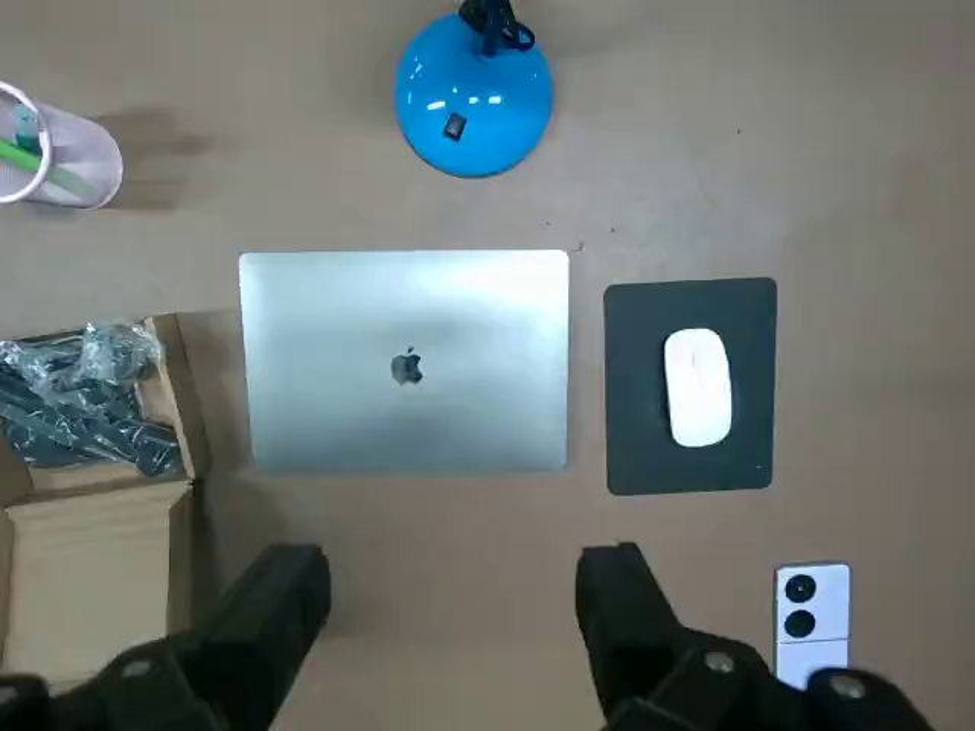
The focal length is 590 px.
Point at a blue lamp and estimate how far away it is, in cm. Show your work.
Position in the image: (473, 89)
Endpoints: (404, 137), (541, 52)
Size in the image = √((541 − 404)² + (137 − 52)²) = 161 px
Actual size ≈ 14.0 cm
Depth = focal length × actual size / size in the image = 590 × 14.0 / 161 = 51.3 cm
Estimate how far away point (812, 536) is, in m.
0.59
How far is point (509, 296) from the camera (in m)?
0.55
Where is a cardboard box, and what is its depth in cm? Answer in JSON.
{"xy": [95, 541], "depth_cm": 53.5}
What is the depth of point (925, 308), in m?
0.55
